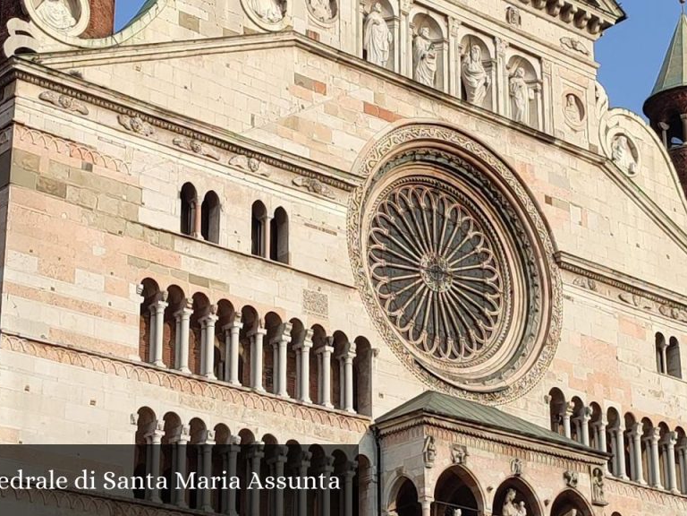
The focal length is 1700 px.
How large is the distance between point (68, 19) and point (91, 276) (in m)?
4.77

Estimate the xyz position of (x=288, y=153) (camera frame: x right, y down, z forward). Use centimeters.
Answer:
(-100, -190, 3097)

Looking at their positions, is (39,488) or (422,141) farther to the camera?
(422,141)

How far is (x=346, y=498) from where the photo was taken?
29.9 metres

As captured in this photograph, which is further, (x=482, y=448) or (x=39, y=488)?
(x=482, y=448)

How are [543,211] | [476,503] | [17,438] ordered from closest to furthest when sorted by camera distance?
1. [17,438]
2. [476,503]
3. [543,211]

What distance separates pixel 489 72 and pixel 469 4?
4.88ft

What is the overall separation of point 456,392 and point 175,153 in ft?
24.0

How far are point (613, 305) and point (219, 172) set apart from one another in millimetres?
10397

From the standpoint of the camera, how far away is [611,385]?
35211mm

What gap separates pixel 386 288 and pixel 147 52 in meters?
6.73

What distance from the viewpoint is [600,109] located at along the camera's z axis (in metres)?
38.4

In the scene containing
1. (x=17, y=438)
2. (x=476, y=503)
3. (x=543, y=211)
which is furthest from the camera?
(x=543, y=211)

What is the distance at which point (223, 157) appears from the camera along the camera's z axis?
98.6ft

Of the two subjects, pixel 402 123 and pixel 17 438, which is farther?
pixel 402 123

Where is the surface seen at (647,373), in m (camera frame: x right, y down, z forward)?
(6.49, 2.46, 36.09)

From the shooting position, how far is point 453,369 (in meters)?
32.9

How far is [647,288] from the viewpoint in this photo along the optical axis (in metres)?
36.8

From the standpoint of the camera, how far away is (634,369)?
3588 cm

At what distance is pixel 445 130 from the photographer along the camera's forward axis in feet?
113

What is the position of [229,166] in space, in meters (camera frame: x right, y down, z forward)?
(-2.02, -1.62, 30.09)

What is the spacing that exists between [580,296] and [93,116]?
39.6 ft

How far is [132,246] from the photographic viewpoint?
28083 mm
